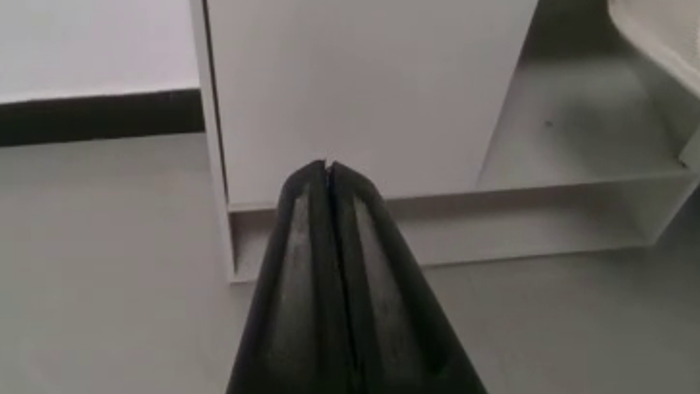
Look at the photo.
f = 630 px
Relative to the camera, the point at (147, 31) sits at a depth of 60 cm.
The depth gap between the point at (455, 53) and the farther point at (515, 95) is 18 cm.
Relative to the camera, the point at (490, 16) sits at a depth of 40 cm.
